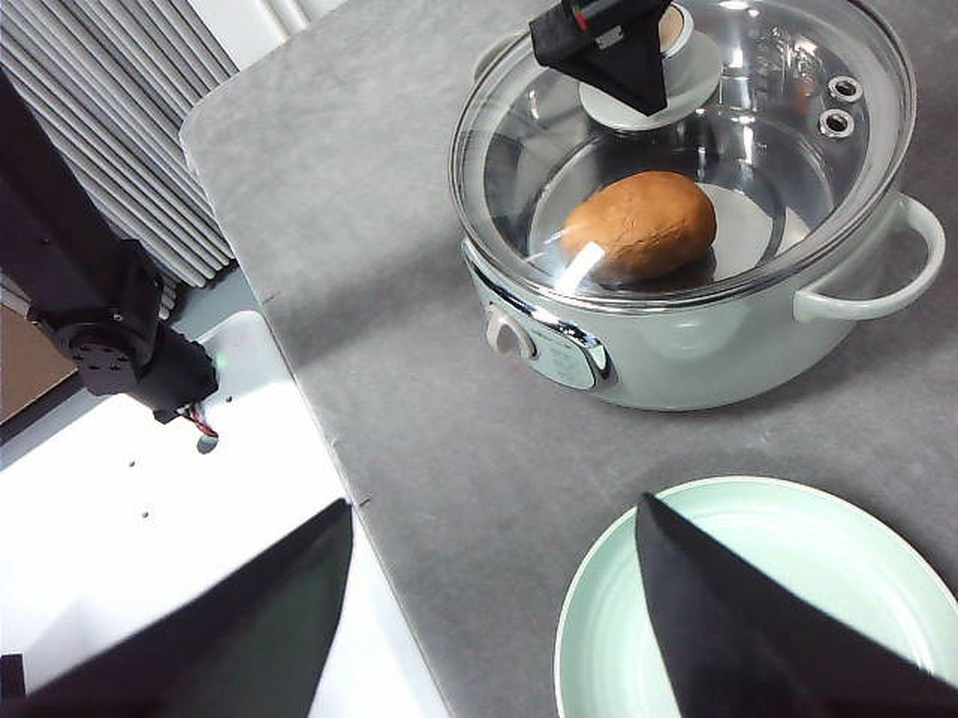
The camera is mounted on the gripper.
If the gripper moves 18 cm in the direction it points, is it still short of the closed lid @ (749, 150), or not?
yep

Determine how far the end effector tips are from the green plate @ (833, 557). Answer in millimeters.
approx 306 mm

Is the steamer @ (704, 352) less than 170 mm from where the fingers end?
nope

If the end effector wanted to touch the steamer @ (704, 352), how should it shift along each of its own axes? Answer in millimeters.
It's 109 mm right, 51 mm down and 219 mm forward in the gripper's frame.

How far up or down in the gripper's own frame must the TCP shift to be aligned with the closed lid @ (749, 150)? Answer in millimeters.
It's 38 mm up in the gripper's frame.

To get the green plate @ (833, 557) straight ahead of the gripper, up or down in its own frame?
Shift down.

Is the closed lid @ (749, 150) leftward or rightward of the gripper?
I'd say right.

